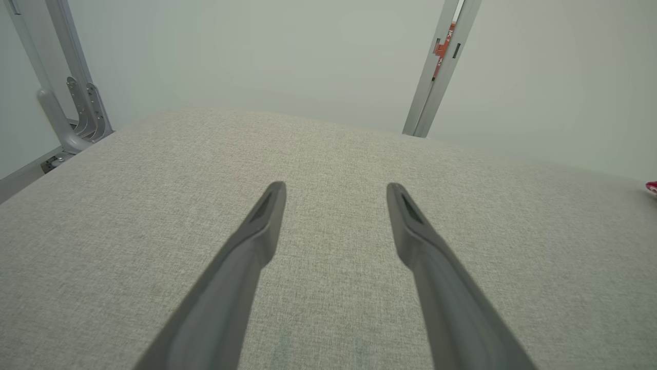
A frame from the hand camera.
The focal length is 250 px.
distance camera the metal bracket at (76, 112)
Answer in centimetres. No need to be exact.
76 cm from the camera.

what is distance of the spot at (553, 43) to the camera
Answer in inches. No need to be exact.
The depth is 23 in.

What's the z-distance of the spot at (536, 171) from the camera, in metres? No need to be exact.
0.39 m from the camera.

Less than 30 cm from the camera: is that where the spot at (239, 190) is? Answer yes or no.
yes

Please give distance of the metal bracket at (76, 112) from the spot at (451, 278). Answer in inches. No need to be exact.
That's roughly 44 in.

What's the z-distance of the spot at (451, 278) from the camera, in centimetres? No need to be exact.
Roughly 6 cm from the viewpoint.

